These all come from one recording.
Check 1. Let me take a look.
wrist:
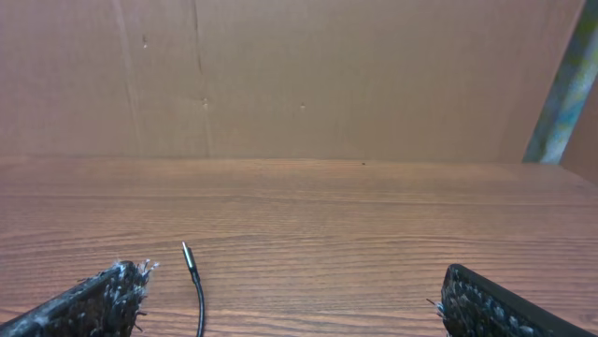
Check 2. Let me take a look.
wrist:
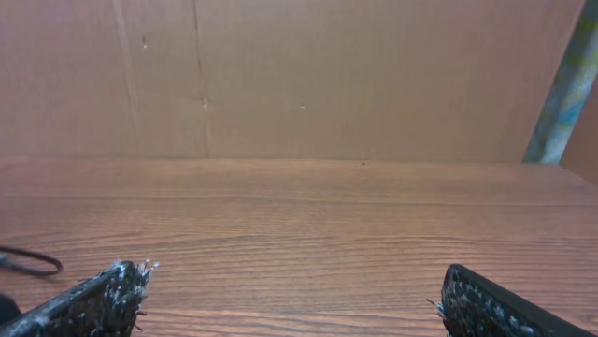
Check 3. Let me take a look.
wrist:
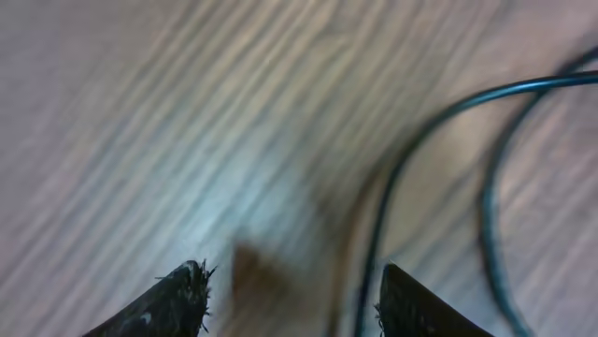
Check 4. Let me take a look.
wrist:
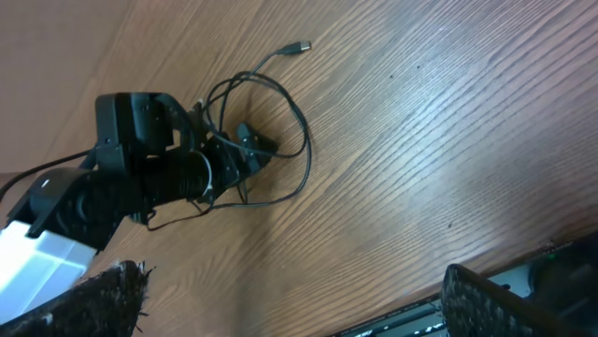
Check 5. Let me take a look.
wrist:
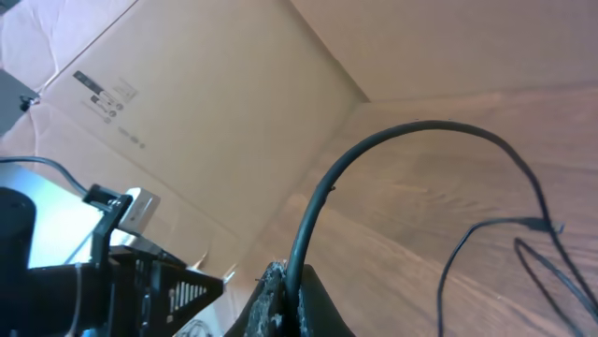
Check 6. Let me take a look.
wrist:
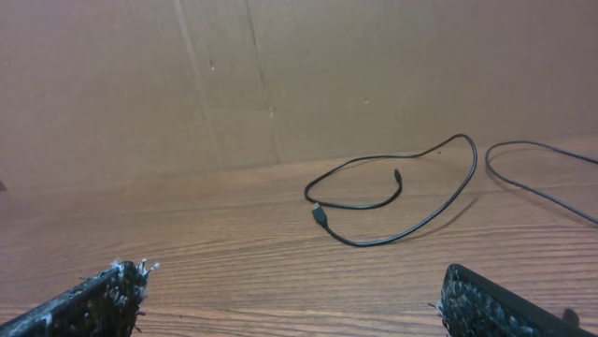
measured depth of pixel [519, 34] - 49.2cm
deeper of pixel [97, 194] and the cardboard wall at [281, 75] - pixel [97, 194]
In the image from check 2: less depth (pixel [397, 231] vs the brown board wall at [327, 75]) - pixel [397, 231]
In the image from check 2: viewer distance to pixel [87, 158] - 63.4cm
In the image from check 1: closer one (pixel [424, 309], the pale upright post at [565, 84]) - pixel [424, 309]
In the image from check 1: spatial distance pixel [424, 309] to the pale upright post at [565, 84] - 55.9cm
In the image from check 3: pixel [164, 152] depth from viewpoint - 13.5cm
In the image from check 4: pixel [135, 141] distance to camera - 30.2cm
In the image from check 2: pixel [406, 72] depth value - 57.2cm
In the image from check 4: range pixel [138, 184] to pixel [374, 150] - 28.1cm
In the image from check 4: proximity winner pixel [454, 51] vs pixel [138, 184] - pixel [138, 184]
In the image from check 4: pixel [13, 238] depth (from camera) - 23.9cm
